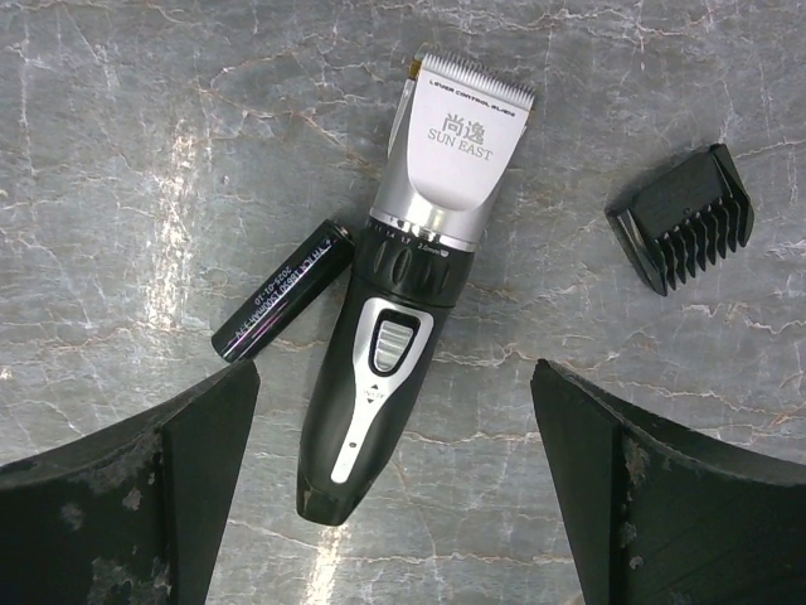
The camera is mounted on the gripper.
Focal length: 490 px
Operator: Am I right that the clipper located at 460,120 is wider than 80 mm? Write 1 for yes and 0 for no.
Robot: 0
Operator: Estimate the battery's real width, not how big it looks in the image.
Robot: About 18 mm.
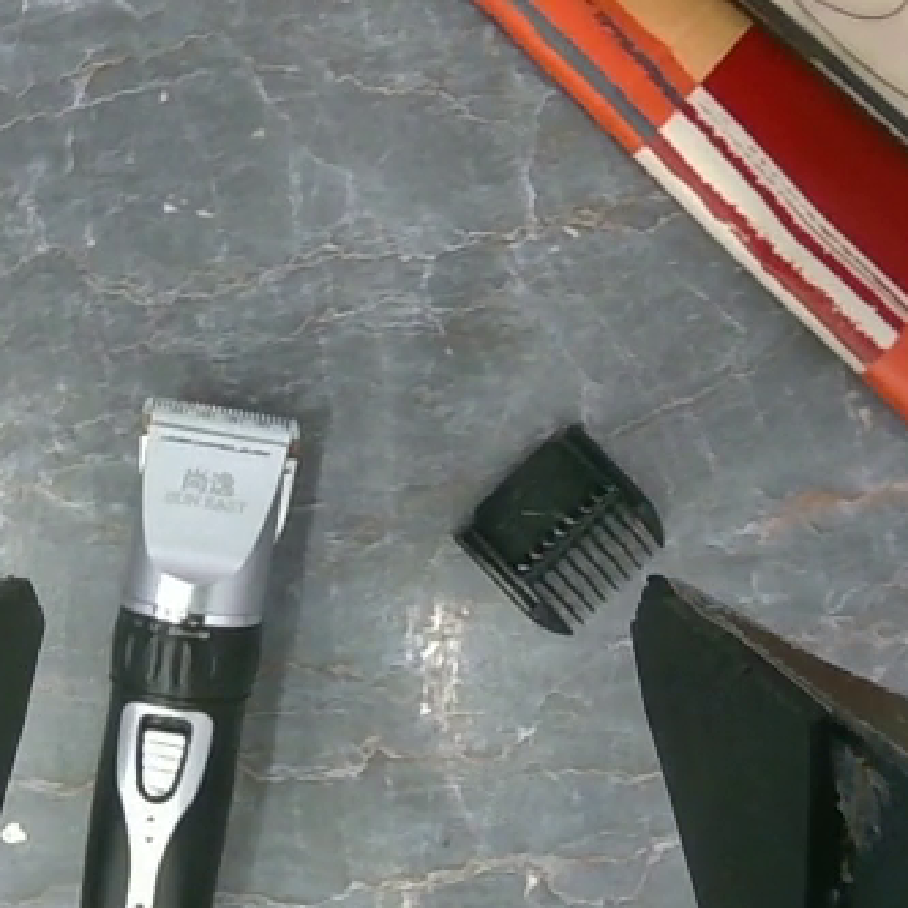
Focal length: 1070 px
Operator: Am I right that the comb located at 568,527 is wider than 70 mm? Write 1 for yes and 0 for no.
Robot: 0
